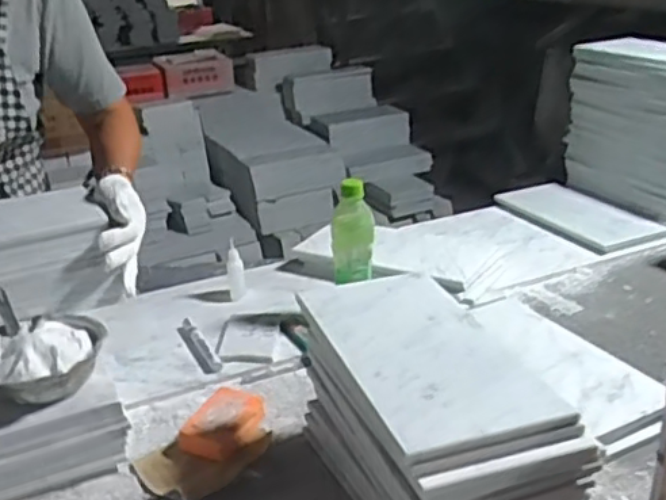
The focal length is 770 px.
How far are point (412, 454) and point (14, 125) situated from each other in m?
0.823

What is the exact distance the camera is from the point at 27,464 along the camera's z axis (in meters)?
0.795

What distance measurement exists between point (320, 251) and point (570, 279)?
41.9 centimetres

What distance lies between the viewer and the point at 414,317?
2.562 feet

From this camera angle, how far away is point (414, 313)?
2.590ft

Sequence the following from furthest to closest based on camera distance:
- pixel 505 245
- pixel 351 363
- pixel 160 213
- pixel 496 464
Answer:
1. pixel 160 213
2. pixel 505 245
3. pixel 351 363
4. pixel 496 464

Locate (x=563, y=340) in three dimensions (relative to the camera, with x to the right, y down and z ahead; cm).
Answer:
(29.9, 11.8, 98.9)

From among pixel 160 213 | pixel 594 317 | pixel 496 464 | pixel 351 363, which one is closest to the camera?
pixel 496 464

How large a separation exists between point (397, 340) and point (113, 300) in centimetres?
46.2

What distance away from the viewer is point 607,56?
1.551 meters

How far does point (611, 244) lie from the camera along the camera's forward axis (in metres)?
1.335

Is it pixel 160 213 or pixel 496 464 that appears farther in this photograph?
pixel 160 213

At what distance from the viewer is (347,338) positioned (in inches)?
29.24

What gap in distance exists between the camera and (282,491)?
2.765 feet

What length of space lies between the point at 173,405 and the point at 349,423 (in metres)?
0.310

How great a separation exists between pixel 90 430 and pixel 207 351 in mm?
245

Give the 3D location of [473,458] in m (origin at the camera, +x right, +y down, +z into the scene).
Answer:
(0.107, 0.159, 0.580)

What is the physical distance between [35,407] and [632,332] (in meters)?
0.796

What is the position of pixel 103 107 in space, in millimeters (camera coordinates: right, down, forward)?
(-360, -222, 1231)

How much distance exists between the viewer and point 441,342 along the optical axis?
0.726 metres

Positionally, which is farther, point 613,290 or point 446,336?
point 613,290

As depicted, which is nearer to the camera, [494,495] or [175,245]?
[494,495]

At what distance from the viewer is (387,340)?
0.738 metres
